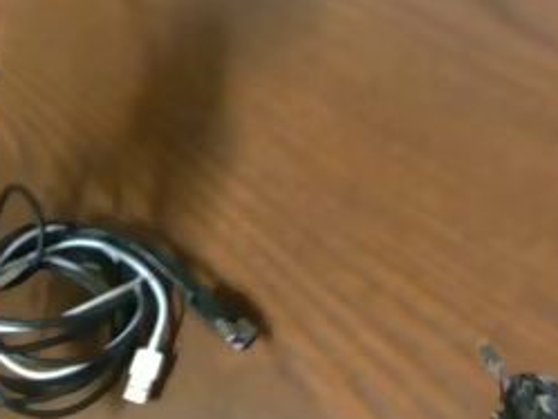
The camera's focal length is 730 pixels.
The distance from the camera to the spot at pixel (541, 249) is 34.6 cm.
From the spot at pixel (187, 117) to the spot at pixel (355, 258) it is 15.5 cm.
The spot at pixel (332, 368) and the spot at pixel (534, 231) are 11.2 cm apart.
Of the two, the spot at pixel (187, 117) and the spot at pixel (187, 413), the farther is the spot at pixel (187, 117).
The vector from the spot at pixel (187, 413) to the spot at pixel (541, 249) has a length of 18.5 cm.
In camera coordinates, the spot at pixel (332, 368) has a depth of 35.4 cm.
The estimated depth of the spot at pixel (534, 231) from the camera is 35.1 cm.
